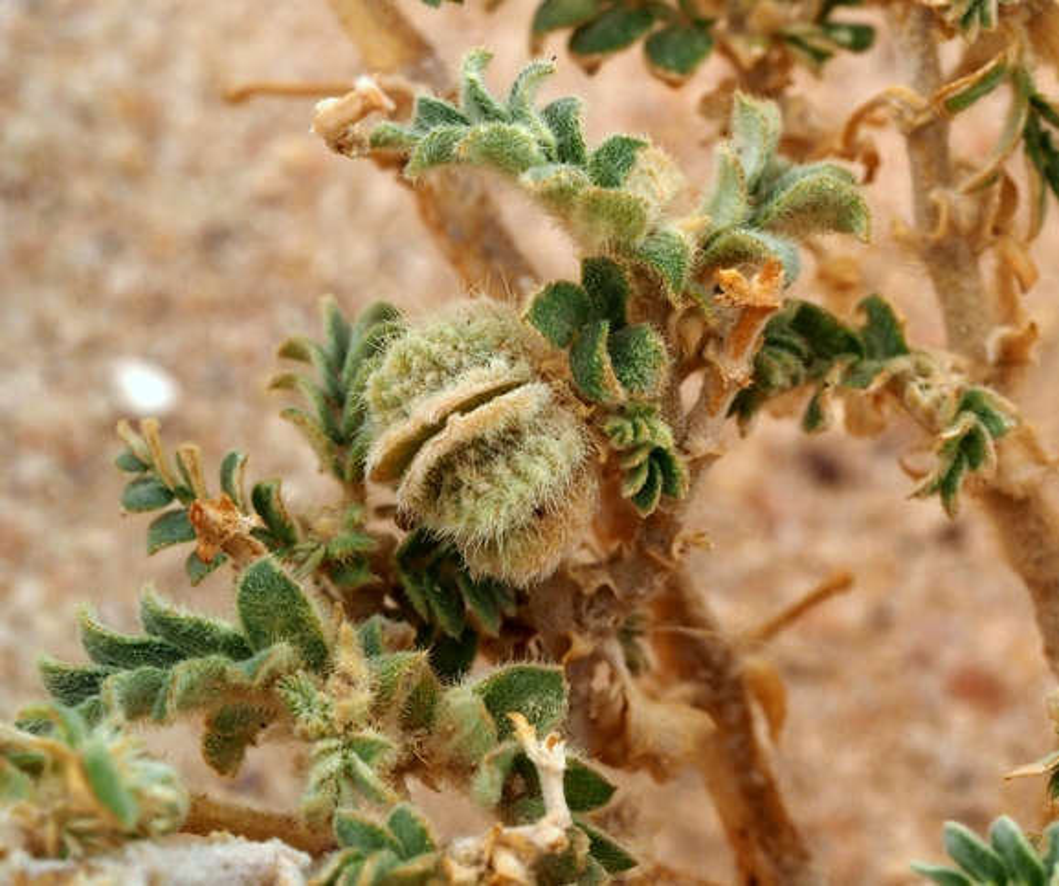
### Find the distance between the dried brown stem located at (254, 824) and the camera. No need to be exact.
roughly 82 mm

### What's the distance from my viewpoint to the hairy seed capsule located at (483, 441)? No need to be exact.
roughly 84 mm

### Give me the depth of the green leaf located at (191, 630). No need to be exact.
roughly 83 mm

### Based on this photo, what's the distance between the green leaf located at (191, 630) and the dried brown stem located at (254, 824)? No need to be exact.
roughly 8 mm

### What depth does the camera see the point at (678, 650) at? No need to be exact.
roughly 116 mm

